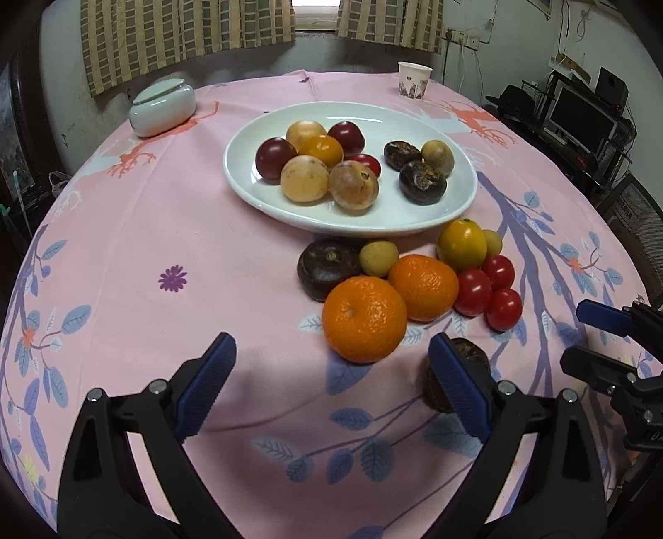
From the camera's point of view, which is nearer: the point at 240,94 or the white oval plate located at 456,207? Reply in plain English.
Looks like the white oval plate located at 456,207.
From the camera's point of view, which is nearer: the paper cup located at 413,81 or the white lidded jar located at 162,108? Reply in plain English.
Looks like the white lidded jar.
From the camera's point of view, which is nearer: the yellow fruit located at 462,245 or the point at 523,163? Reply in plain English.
Looks like the yellow fruit located at 462,245.
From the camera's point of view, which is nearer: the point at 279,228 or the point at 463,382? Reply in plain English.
Looks like the point at 463,382.
